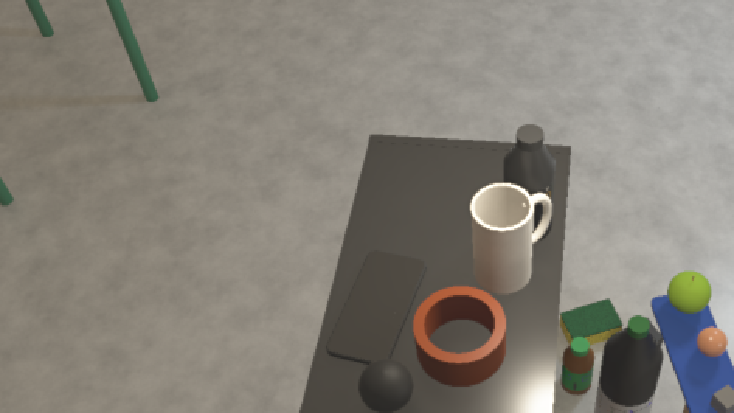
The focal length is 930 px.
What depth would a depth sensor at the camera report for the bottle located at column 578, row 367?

1.48 m

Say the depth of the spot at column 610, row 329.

1.58 m

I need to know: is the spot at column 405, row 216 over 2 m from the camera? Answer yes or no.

no

